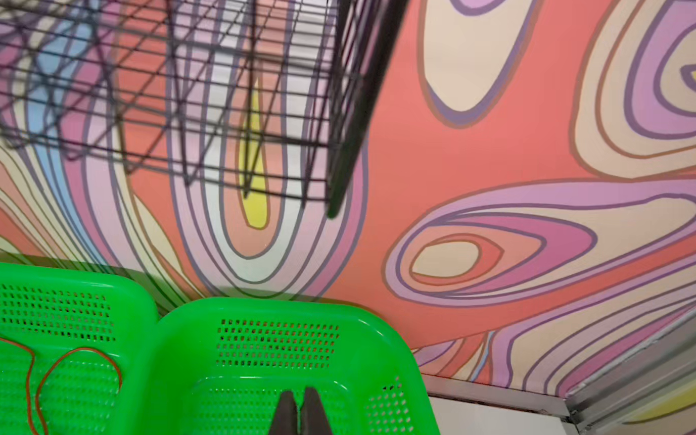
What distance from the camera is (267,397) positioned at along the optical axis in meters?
0.374

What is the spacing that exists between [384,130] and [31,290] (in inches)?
15.18

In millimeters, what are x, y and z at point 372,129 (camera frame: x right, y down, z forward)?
(17, -65, 273)

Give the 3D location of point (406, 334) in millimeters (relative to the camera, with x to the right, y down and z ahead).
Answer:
(66, 133, 432)

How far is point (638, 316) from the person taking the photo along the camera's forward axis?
0.410m

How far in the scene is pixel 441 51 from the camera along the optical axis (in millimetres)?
240

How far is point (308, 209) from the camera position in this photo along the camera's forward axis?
0.319m

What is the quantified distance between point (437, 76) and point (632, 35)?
0.112 meters

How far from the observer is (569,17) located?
23.1 centimetres

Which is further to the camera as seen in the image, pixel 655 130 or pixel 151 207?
pixel 151 207

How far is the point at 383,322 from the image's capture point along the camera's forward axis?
0.383 meters

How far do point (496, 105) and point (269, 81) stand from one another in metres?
0.167

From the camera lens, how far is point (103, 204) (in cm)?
30.7

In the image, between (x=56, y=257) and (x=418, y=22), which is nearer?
(x=418, y=22)

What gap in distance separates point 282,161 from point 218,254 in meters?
0.134

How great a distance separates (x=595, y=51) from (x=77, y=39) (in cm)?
35.5

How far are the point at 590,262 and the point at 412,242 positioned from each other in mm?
165

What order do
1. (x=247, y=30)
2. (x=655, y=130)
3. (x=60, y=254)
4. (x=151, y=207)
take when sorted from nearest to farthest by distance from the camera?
(x=247, y=30) → (x=655, y=130) → (x=151, y=207) → (x=60, y=254)

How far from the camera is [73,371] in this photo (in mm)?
334

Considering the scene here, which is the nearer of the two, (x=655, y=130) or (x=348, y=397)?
(x=655, y=130)

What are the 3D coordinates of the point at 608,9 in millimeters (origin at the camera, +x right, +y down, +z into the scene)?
(152, -116, 229)

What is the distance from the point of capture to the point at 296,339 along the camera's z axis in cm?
37.4

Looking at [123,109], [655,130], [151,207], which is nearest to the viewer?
[123,109]
